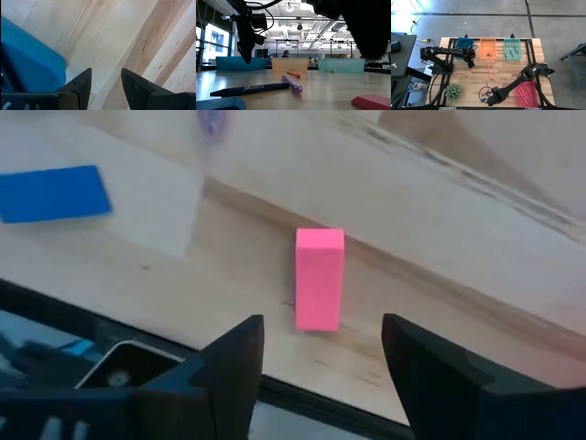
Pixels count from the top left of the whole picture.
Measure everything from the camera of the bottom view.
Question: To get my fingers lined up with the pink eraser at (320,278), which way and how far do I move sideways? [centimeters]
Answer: left: 0.1 centimetres

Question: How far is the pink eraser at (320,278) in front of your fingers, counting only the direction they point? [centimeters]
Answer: 3.0 centimetres

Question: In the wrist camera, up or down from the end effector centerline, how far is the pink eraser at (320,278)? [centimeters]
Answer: up: 0.7 centimetres

